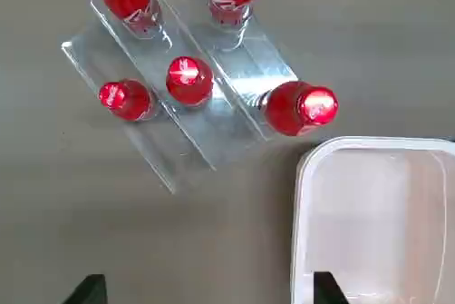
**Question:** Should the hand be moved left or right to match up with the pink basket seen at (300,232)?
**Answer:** right

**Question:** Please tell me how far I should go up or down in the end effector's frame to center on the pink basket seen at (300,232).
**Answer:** down: 3.3 inches

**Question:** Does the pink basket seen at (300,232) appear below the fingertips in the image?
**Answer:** no

